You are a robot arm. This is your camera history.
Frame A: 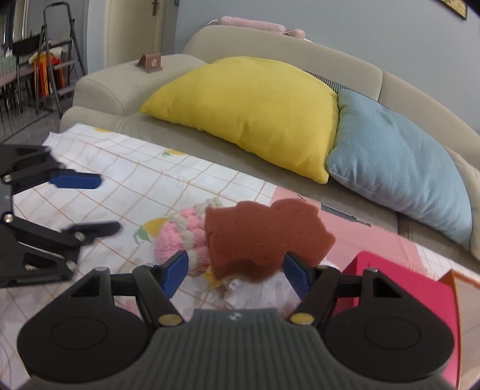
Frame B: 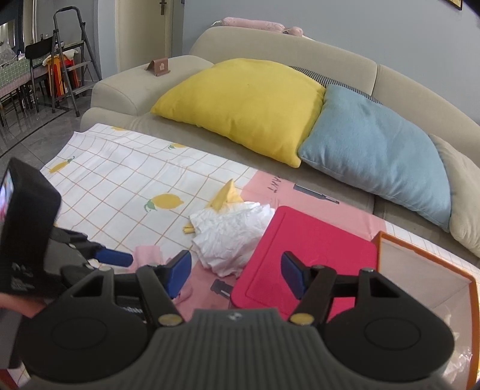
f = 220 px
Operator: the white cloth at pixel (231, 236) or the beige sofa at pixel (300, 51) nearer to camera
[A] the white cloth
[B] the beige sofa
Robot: [A]
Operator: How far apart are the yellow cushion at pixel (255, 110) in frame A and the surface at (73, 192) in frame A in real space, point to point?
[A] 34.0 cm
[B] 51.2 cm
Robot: [A]
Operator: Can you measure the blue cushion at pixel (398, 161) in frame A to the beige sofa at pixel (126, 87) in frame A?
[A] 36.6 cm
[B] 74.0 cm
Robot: [B]
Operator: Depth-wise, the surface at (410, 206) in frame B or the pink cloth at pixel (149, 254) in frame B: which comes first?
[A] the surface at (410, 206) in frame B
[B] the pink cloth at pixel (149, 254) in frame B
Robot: [B]
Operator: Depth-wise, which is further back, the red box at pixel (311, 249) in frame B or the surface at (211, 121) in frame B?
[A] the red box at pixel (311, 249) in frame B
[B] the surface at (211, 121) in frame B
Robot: [B]
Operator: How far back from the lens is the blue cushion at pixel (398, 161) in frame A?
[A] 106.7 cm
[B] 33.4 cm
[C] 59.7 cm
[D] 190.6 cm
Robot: [B]
